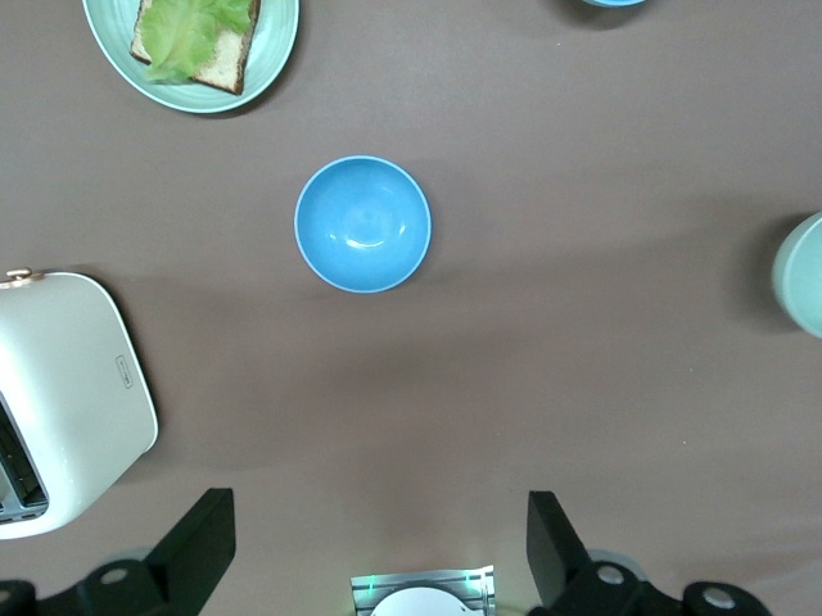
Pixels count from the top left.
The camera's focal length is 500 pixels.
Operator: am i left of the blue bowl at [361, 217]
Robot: no
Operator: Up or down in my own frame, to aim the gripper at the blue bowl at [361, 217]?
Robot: up
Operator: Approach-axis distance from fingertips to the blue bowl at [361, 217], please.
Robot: 0.371 m
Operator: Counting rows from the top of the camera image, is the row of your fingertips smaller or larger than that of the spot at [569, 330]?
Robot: larger
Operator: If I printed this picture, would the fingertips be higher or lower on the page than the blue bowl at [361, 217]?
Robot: lower
